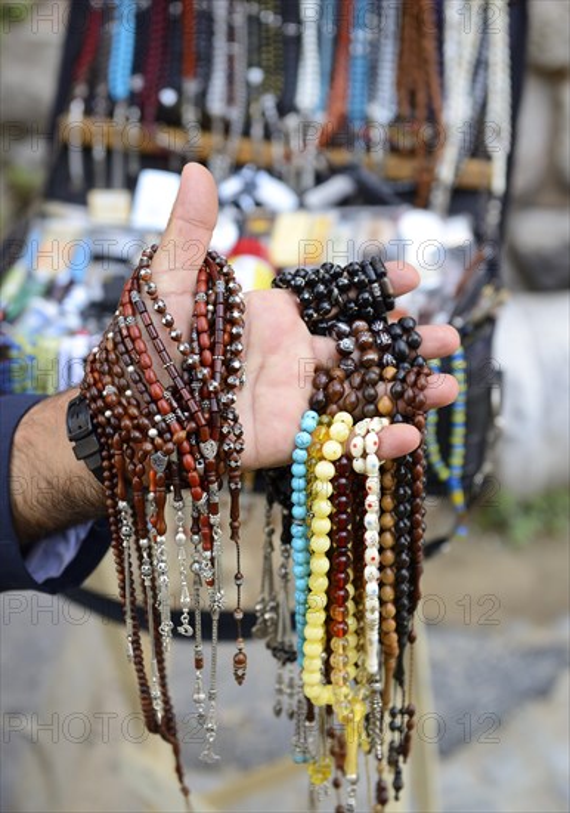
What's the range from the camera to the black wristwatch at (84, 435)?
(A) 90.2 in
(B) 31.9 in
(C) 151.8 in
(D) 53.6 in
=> B
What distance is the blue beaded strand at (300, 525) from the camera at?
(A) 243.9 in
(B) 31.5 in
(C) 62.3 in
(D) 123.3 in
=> B
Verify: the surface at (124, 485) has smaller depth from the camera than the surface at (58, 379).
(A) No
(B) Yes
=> B
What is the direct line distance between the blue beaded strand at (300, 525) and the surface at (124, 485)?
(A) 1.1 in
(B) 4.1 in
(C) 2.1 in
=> B
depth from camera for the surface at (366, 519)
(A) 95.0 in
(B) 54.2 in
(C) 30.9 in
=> C
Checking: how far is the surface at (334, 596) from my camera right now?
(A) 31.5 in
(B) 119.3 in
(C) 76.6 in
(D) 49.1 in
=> A
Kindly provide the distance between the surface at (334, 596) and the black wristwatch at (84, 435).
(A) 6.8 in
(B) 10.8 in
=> A
